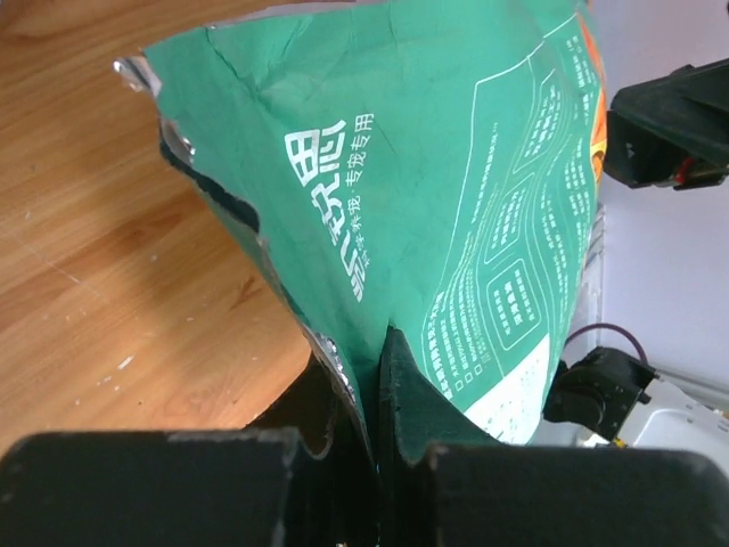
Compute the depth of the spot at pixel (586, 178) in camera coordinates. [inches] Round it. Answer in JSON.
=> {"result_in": 9}
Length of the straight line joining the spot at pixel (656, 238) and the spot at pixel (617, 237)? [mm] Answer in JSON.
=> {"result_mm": 53}
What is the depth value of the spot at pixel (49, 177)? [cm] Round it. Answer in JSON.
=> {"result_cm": 20}
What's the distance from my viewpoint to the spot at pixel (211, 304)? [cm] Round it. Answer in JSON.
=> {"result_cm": 27}
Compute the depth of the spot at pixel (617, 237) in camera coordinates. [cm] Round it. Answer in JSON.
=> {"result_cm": 73}
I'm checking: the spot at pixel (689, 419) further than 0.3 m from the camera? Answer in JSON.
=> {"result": true}
